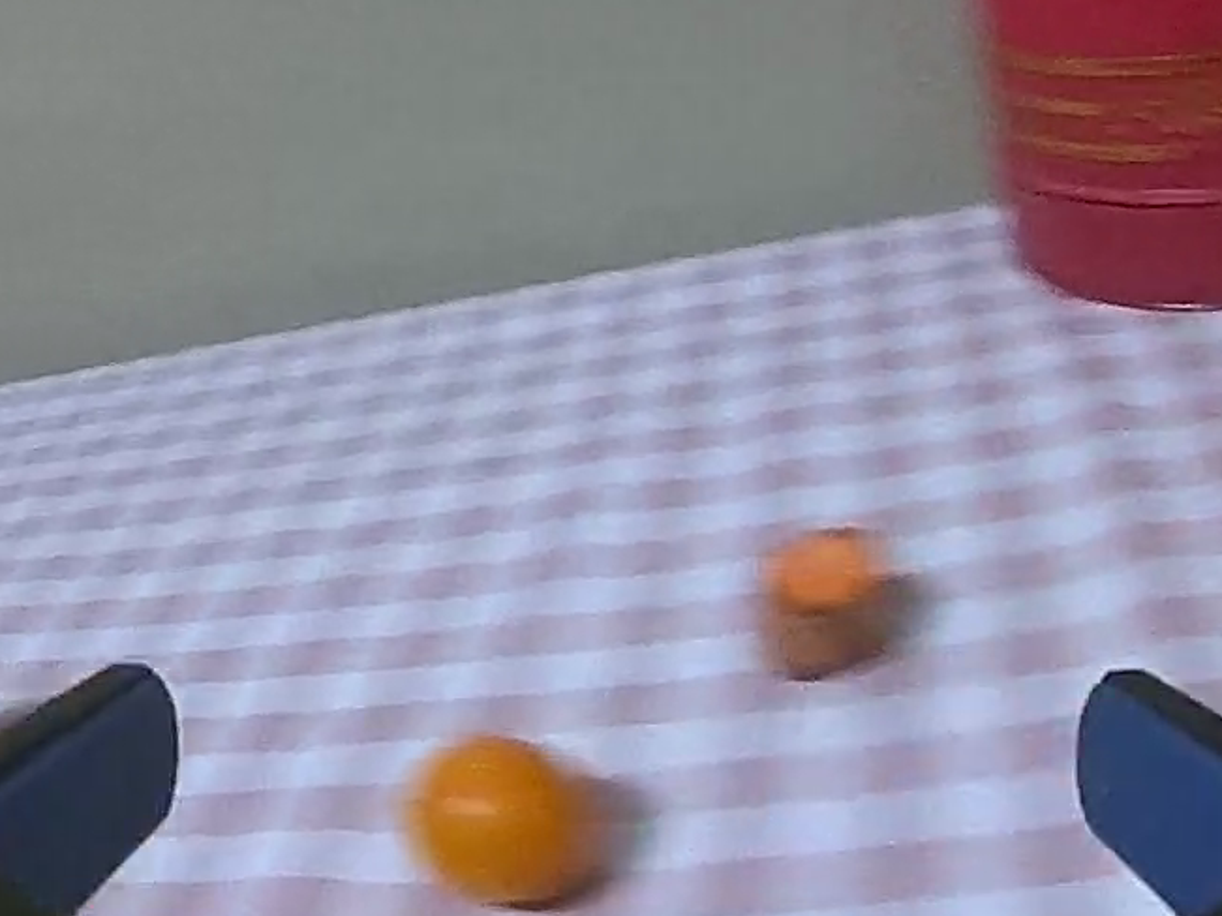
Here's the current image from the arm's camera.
1. If the carrot stub and the loose orange at (502, 819) were packed in a box in reverse order from how the photo shows them, which side would the loose orange at (502, 819) be on, left or right?
[1] right
[2] left
1
2. To decrease the gap between the loose orange at (502, 819) and the carrot stub by moving only the loose orange at (502, 819), do I sweep it left or right in the image?
[1] left
[2] right
2
